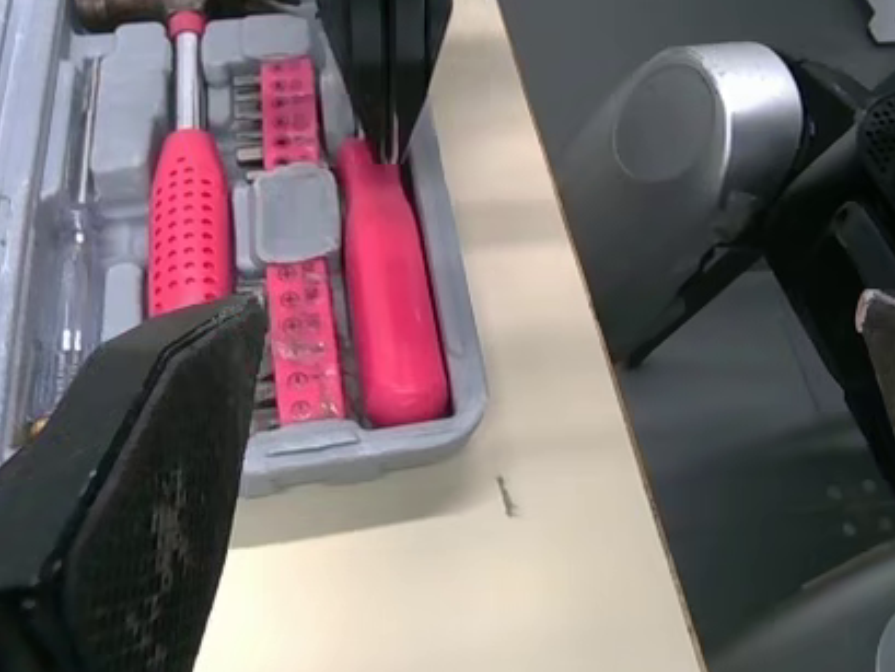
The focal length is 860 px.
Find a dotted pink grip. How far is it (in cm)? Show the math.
Location: (191, 222)
Edges: (152, 223), (230, 223)
Size in the image = 230 - 152 = 78 px
Physical size ≈ 2.1 cm
Distance = focal length · physical size / size in the image = 860 · 2.1 / 78 = 23.2 cm
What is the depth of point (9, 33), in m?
0.268
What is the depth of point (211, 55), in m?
0.268
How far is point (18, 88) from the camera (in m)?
0.252
